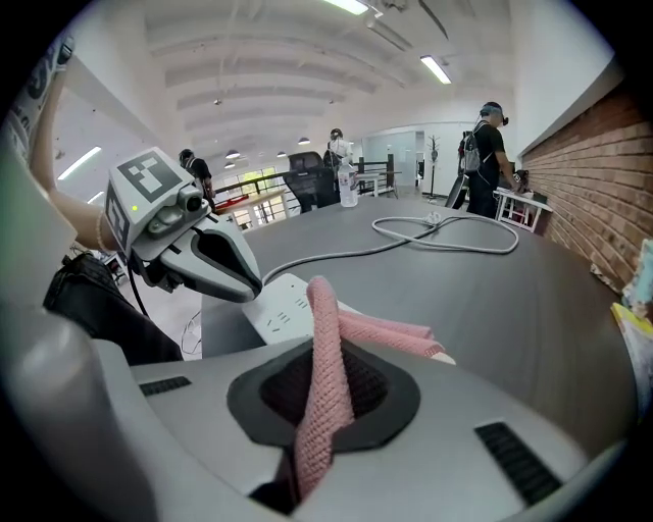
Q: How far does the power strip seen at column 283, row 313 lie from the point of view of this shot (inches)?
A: ~6.3 in
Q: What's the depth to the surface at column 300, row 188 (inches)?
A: ~55.8 in
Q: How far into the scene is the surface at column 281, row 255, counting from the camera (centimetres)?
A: ~34.2 cm
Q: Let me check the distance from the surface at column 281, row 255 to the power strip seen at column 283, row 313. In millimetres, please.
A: ~203 mm
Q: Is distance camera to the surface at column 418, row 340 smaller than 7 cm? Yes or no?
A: no
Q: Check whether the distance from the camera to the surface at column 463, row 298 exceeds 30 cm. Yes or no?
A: no
